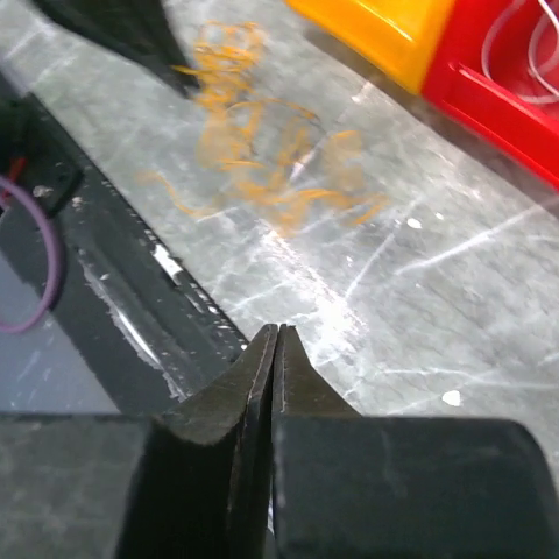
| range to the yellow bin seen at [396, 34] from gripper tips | 191 mm |
